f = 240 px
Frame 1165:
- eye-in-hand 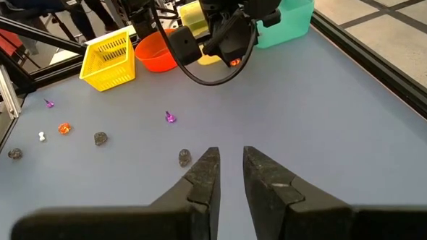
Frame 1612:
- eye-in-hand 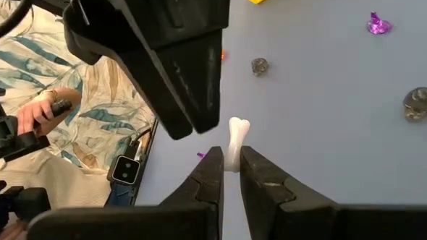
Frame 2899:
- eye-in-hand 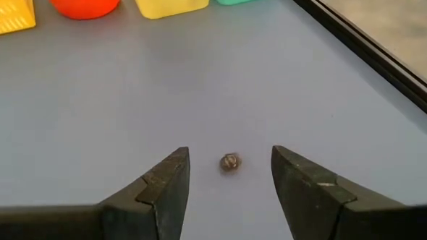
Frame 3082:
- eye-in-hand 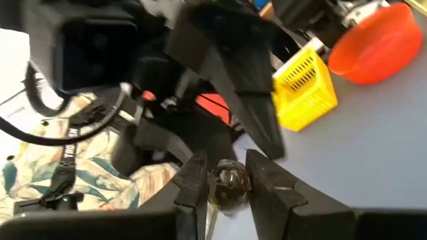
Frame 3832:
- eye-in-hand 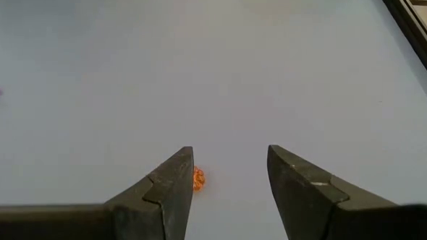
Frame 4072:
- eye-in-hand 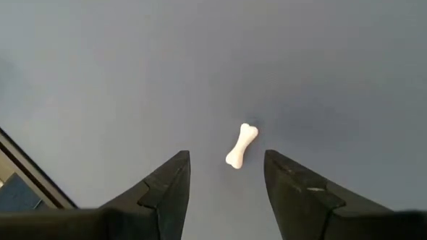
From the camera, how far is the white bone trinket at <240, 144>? The depth is 13.6 cm.
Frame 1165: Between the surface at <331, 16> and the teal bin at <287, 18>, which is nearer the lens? I'd say the teal bin at <287, 18>.
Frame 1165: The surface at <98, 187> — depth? It's roughly 36.5 cm from the lens.
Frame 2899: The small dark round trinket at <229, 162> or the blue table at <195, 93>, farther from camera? The blue table is the farther one.
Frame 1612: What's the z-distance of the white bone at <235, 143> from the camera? It's roughly 10.6 cm from the lens.
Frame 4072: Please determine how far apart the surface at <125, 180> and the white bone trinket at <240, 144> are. Somewhere around 9.2 cm.
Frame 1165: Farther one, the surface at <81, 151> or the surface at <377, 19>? The surface at <377, 19> is more distant.
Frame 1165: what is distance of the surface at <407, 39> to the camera Its depth is about 156.1 cm.
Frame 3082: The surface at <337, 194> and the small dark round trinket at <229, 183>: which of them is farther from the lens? I think the surface at <337, 194>.
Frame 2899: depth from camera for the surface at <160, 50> Close to 32.5 cm.
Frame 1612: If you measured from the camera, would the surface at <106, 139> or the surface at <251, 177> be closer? The surface at <251, 177>, I think.
